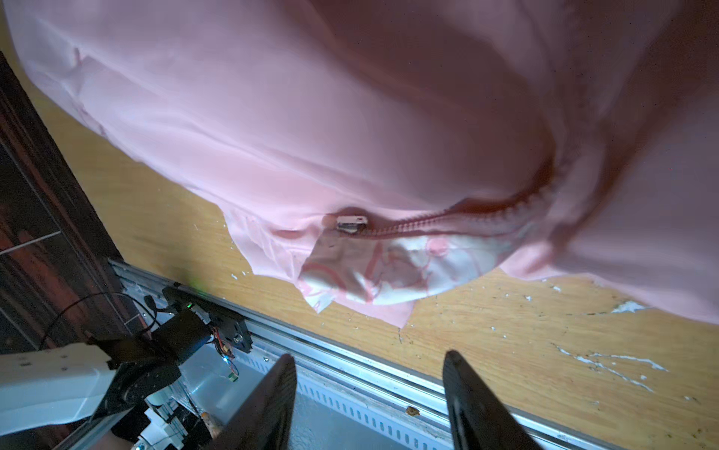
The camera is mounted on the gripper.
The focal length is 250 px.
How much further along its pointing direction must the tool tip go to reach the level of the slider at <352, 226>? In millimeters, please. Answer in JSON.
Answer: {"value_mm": 56}
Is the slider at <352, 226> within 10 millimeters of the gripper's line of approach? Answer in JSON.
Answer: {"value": false}
